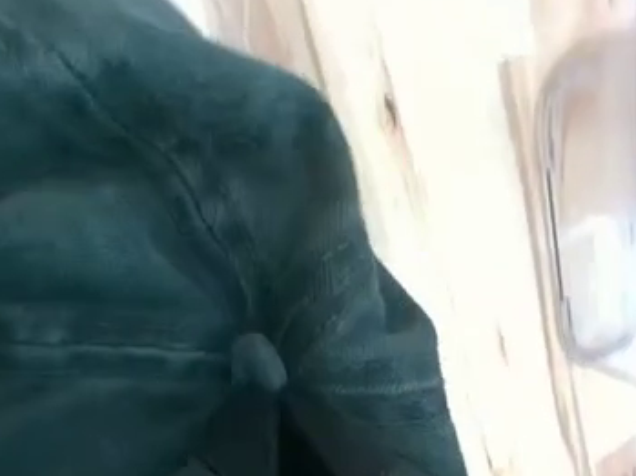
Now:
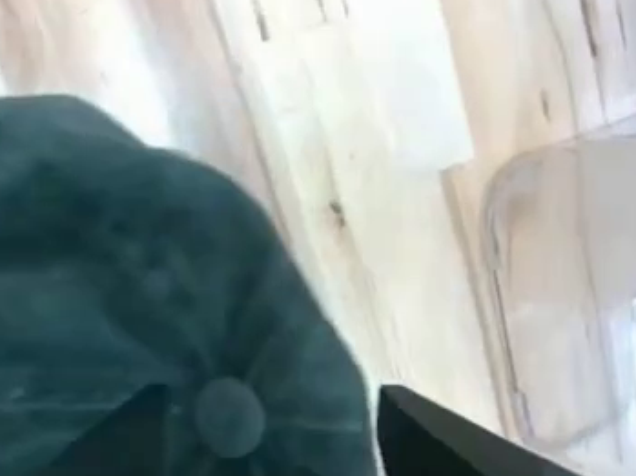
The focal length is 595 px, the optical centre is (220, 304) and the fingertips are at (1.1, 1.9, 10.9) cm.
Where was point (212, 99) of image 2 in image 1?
out of view
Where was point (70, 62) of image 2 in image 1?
out of view
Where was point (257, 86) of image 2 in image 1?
out of view
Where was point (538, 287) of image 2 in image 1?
[589, 192]
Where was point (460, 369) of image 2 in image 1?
[507, 281]
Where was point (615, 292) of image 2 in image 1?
out of view
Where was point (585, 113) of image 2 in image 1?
out of view
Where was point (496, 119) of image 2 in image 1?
[558, 2]
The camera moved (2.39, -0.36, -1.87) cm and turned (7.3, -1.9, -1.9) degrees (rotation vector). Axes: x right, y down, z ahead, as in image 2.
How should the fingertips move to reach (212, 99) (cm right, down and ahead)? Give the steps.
Same point in image 1: out of view, so can't triangulate
Estimated depth ≈ 21.5 cm
Right of the camera = (x − centre x) × depth / focal length = (212 − 220) × 21.5 / 595 = -0.3 cm
Down from the camera = (y − centre y) × depth / focal length = (99 − 304) × 21.5 / 595 = -7.4 cm
From the fingertips = (right, down, depth) − fingertips = (-0.3, -7.4, 21.5) − (1.1, 1.9, 10.9) = (-1.4, -9.3, 10.6) cm
Between the fingers? no
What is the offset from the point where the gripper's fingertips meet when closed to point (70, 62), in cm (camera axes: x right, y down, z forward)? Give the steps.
Same point in image 1: out of view, so can't triangulate
Estimated depth ≈ 19.7 cm
Right of the camera = (x − centre x) × depth / focal length = (70 − 220) × 19.7 / 595 = -5.0 cm
Down from the camera = (y − centre y) × depth / focal length = (62 − 304) × 19.7 / 595 = -8.0 cm
From the fingertips = (right, down, depth) − fingertips = (-5.0, -8.0, 19.7) − (1.1, 1.9, 10.9) = (-6.1, -9.9, 8.8) cm
Between the fingers? no
